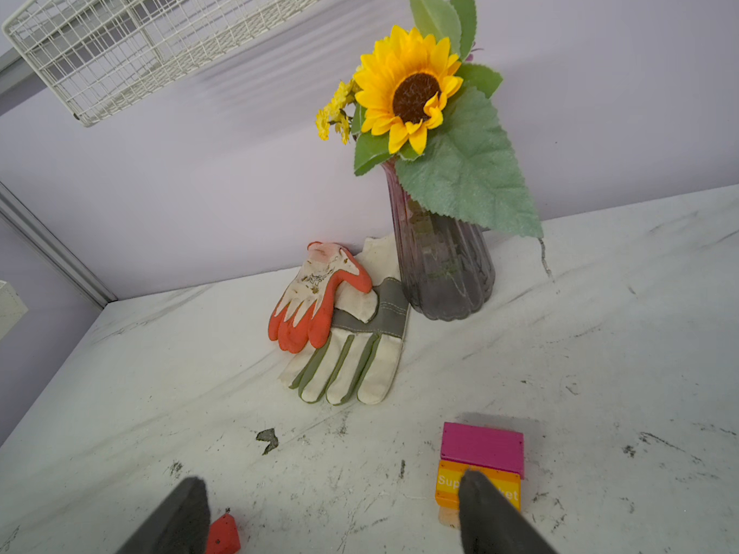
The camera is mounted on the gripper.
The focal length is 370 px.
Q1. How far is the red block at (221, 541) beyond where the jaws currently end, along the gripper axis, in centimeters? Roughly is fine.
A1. 14 cm.

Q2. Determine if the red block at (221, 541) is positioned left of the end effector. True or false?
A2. true

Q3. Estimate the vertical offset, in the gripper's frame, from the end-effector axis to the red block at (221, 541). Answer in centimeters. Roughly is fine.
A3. Down by 26 cm.

